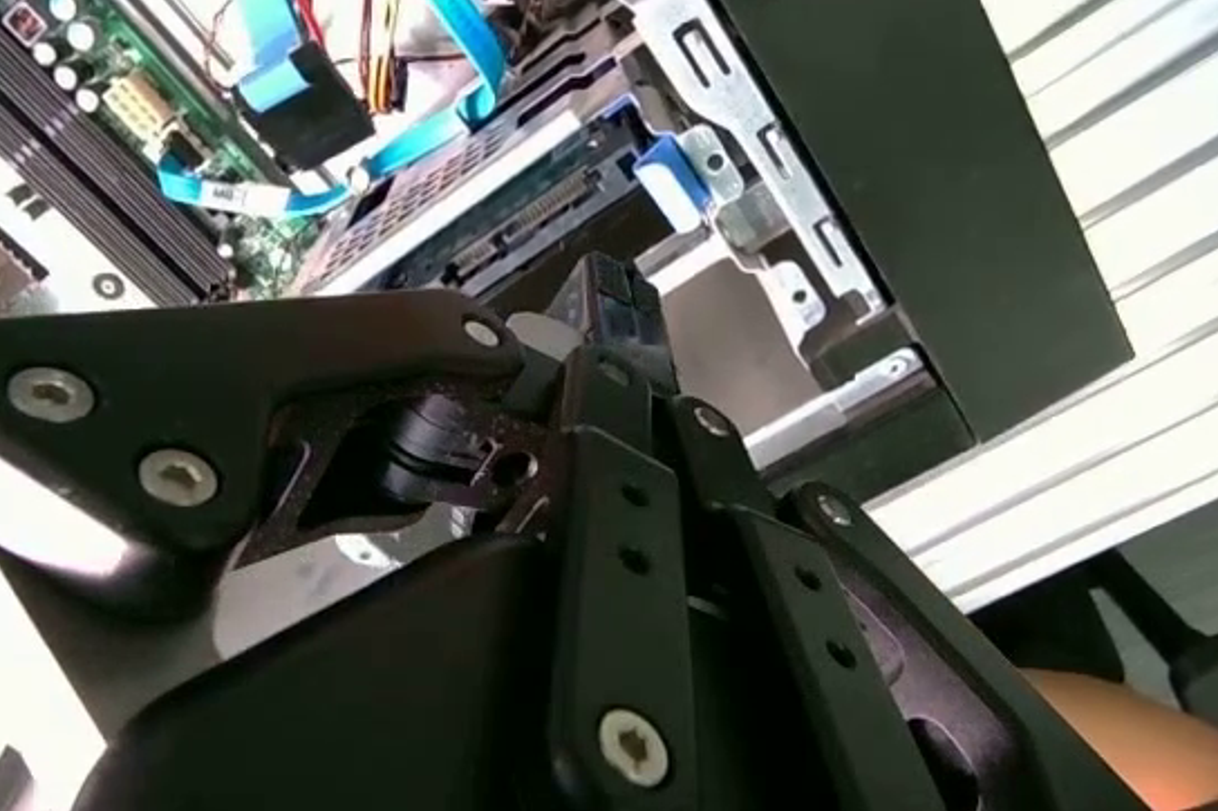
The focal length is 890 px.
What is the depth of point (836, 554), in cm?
11.5
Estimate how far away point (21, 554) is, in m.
0.068
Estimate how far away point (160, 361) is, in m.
0.081
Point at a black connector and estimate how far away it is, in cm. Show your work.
Pixel: (323, 122)
Endpoints: (266, 140), (346, 83)
Size in pixels = √((346 - 266)² + (140 - 83)²) = 98 px
Actual size ≈ 1.4 cm
Depth = focal length × actual size / size in pixels = 890 × 1.4 / 98 = 12.7 cm
